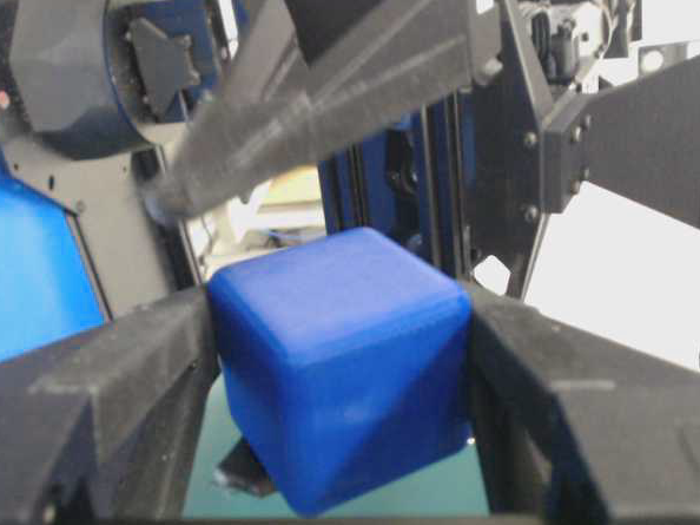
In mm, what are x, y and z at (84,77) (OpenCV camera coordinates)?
(-181, -126, 518)

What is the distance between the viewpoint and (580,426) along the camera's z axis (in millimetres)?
86

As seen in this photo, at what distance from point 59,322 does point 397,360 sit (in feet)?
1.66

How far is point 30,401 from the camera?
3.42 inches

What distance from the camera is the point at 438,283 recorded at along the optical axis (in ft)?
0.45

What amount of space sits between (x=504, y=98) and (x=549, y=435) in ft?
0.46

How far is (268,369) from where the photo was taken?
0.411 feet

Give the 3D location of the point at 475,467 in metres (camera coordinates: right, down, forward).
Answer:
(0.111, 0.181, 0.677)

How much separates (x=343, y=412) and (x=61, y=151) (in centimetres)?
49.5

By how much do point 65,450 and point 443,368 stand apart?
7.0cm

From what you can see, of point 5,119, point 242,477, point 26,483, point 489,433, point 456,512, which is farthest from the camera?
point 456,512

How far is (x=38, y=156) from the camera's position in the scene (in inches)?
21.40

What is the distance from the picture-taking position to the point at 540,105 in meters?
0.22

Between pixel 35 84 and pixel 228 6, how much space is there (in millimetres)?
143

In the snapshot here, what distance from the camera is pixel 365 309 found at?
0.427 feet

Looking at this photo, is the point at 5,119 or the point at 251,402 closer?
the point at 251,402

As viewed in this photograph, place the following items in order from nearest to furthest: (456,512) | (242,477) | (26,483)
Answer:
1. (26,483)
2. (242,477)
3. (456,512)

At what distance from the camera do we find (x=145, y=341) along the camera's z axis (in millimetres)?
113

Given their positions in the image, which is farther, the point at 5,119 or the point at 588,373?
the point at 5,119

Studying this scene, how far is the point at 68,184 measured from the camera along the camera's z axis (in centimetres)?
57.5

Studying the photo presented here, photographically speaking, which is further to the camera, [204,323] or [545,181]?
[545,181]

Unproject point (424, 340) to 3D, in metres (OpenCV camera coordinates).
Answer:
(0.013, 0.013, 0.130)
